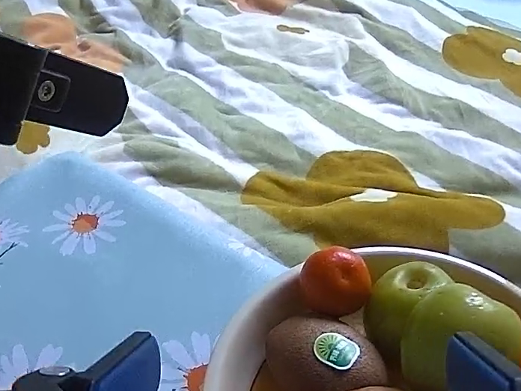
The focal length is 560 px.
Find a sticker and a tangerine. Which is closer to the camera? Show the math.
Sticker: pixel (325, 356), depth ≈ 25.0 cm
Tangerine: pixel (334, 281), depth ≈ 27.9 cm
Compare the depths: 25.0 < 27.9
Closer to the camera: sticker
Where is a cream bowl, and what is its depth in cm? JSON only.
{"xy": [226, 348], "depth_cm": 25.7}
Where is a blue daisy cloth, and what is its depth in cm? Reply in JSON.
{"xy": [15, 258], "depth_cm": 32.5}
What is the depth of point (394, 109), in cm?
85.7
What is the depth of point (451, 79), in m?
0.927
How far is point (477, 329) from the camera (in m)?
0.217
